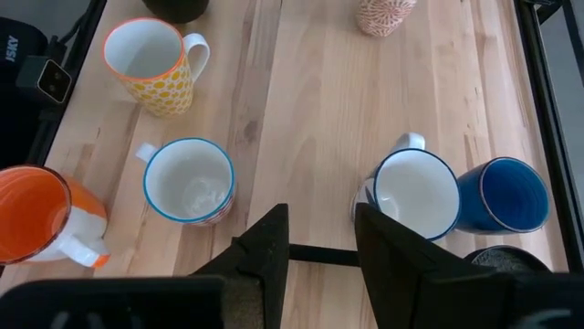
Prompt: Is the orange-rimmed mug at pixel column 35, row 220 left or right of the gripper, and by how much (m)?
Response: 0.291 m left

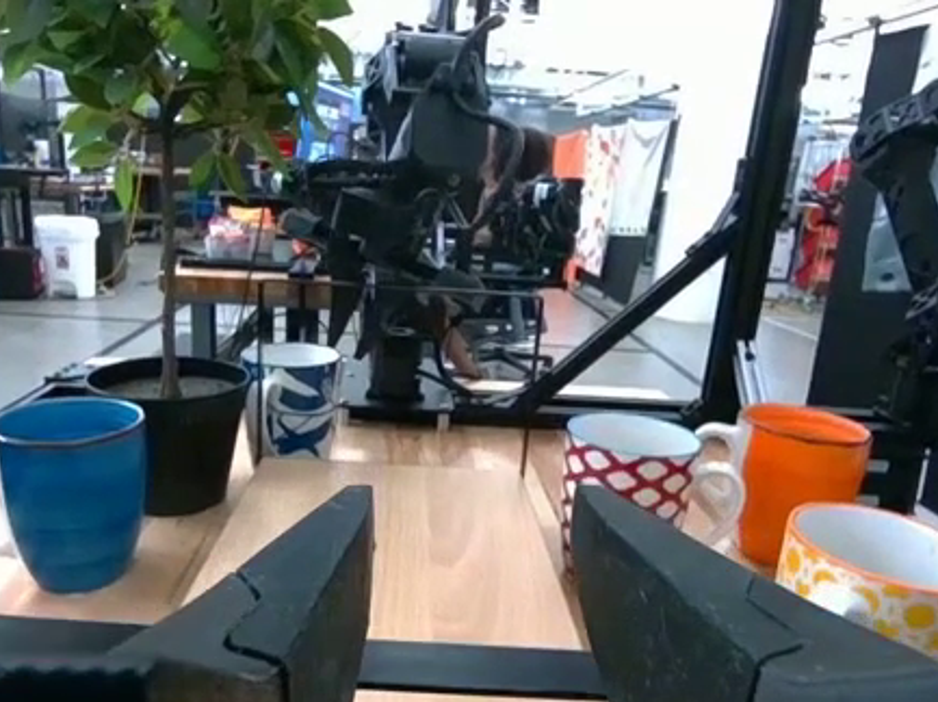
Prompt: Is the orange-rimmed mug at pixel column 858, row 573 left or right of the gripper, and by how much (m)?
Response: 0.175 m right

